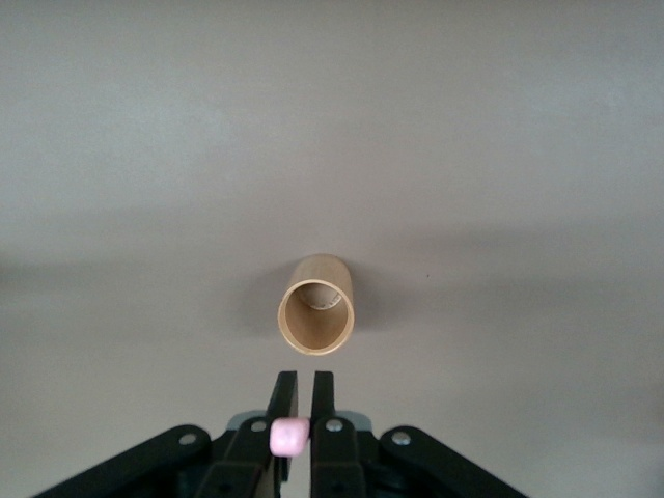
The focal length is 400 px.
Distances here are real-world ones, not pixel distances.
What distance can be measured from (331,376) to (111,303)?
1.629 ft

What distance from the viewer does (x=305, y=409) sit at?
580mm

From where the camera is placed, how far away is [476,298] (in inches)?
21.19

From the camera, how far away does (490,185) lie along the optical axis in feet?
1.656

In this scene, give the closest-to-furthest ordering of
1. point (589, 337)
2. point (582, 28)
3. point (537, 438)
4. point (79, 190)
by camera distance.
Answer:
point (582, 28) → point (79, 190) → point (589, 337) → point (537, 438)

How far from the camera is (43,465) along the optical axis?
1.982ft

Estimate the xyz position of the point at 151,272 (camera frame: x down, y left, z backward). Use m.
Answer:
(0.029, 0.245, -0.536)

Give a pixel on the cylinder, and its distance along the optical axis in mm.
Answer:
(316, 303), 527 mm

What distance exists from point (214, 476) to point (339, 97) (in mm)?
462

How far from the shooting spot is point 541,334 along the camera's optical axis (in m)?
0.549

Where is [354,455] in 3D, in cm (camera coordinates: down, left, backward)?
(5.3, -0.5, -10.4)

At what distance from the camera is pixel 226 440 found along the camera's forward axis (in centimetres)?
11.8

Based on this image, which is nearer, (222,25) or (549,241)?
(222,25)

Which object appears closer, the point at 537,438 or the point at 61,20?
the point at 61,20

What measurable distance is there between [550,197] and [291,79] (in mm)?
356

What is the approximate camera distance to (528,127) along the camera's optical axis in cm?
48.9

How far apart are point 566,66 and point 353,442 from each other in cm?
52.8

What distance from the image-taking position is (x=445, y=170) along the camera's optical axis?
0.502m
